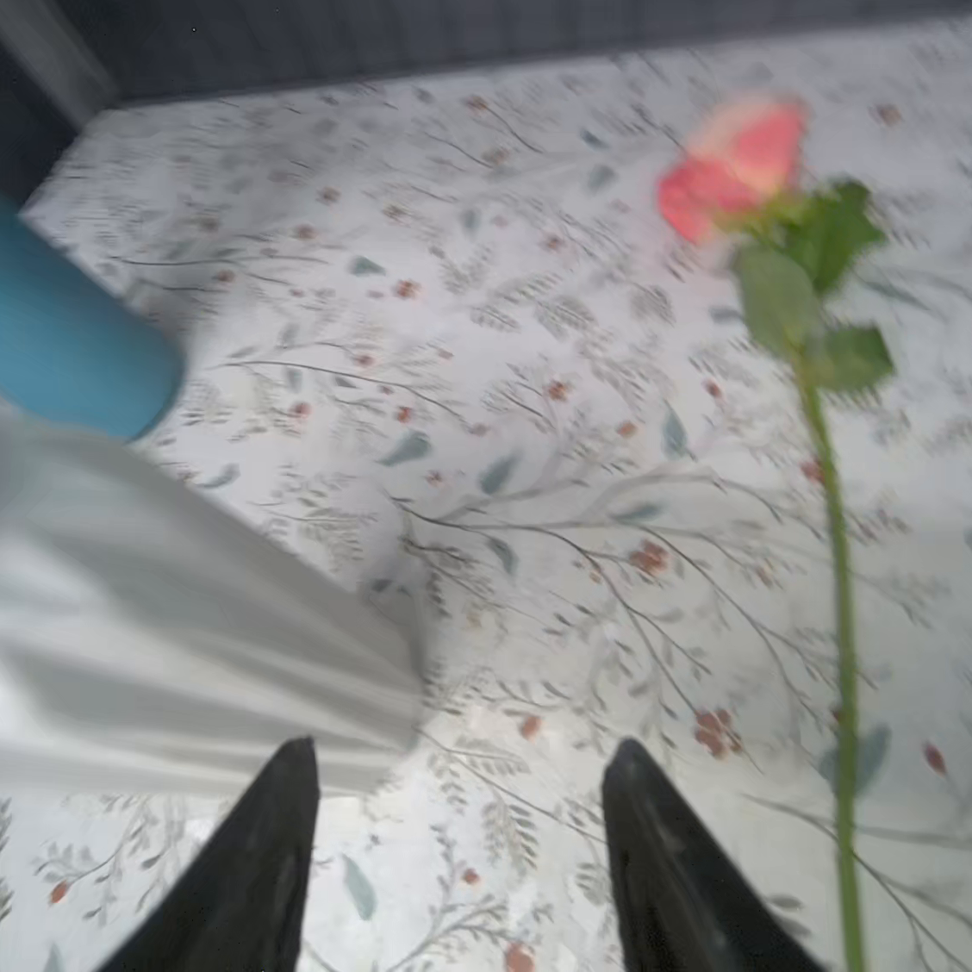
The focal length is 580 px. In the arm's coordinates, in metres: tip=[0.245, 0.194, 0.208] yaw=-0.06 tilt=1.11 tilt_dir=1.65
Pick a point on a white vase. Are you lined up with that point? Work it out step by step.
White vase: at (25, 582)
Going straight down, the gripper lands at: (577, 840)
Error right in the picture ≈ -0.078 m
Error up in the picture ≈ 0.030 m
Picture right, in the arm's axes = (cos(yaw), sin(yaw)) = (cos(-0.06), sin(-0.06)) = (0.998, -0.060)
Picture up, in the arm's axes = (-sin(yaw), cos(yaw)) = (0.060, 0.998)
Move = error right * picture right + error up * picture up = -0.078 * (0.998, -0.060) + 0.030 * (0.060, 0.998) = (-0.076, 0.035) m
New position = tip + move = (0.245, 0.194) + (-0.076, 0.035) = (0.169, 0.229) m
Distance to move = sqrt((-0.076)^2 + 0.035^2) = 0.084 m
Lined up (within 0.02 m)? 0.084 >= 0.02, so no
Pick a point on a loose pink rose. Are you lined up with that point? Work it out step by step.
Loose pink rose: at (839, 565)
Going straight down, the gripper lands at: (577, 840)
Error right in the picture ≈ 0.130 m
Error up in the picture ≈ 0.094 m
Picture right, in the arm's axes = (cos(yaw), sin(yaw)) = (cos(-0.06), sin(-0.06)) = (0.998, -0.060)
Picture up, in the arm's axes = (-sin(yaw), cos(yaw)) = (0.060, 0.998)
Move = error right * picture right + error up * picture up = 0.130 * (0.998, -0.060) + 0.094 * (0.060, 0.998) = (0.135, 0.086) m
New position = tip + move = (0.245, 0.194) + (0.135, 0.086) = (0.380, 0.280) m
Distance to move = sqrt(0.135^2 + 0.086^2) = 0.160 m
Lined up (within 0.02 m)? 0.160 >= 0.02, so no
